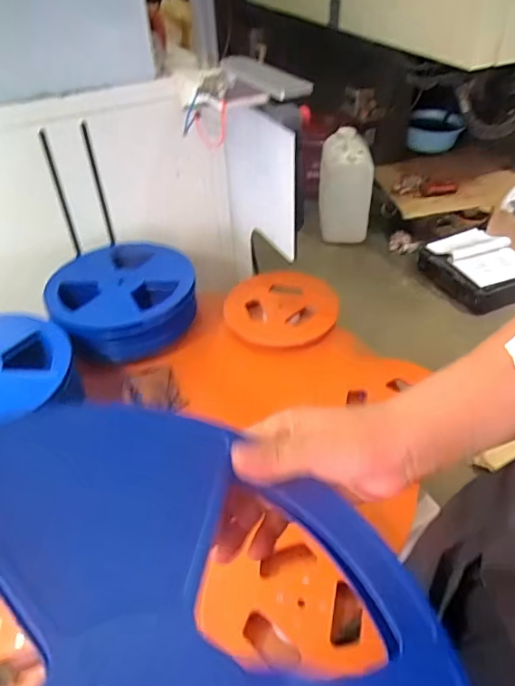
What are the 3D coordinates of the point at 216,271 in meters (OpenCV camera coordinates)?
(-0.115, -0.205, 1.472)

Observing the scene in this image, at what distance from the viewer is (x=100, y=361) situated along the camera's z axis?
3.625 ft

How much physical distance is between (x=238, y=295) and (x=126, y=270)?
27.1cm

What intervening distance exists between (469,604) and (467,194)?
2296 mm

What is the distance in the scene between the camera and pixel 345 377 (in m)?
1.06

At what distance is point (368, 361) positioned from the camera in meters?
1.05

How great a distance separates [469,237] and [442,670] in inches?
82.11

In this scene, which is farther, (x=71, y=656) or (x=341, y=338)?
(x=341, y=338)

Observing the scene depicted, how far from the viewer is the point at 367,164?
2114mm

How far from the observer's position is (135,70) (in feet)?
3.87

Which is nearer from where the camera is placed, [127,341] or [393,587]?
[393,587]

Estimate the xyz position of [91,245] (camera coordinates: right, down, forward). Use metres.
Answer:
(-0.423, -0.251, 1.332)

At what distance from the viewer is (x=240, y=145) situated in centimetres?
114.8

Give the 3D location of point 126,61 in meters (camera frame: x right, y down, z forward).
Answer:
(-0.299, -0.642, 1.155)

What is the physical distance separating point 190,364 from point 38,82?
79.2 cm

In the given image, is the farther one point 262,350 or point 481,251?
point 481,251

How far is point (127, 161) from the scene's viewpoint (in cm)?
122.8

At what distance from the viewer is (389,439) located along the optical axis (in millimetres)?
325

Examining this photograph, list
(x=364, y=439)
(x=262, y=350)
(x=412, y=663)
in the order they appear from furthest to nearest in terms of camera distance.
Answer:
(x=262, y=350)
(x=364, y=439)
(x=412, y=663)

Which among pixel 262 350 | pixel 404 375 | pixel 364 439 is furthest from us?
pixel 262 350

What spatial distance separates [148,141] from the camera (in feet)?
3.93

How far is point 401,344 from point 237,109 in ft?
4.39

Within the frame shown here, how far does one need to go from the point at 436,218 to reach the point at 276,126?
1.44 meters
